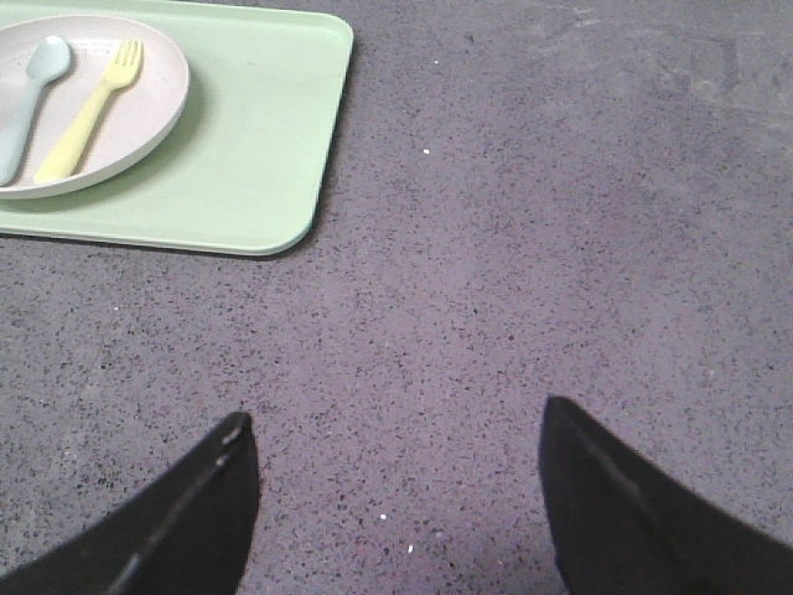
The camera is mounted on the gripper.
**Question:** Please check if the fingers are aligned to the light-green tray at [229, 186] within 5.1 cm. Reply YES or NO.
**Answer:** NO

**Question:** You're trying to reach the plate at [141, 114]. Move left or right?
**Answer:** left

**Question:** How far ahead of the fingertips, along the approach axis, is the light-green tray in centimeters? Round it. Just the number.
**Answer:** 32

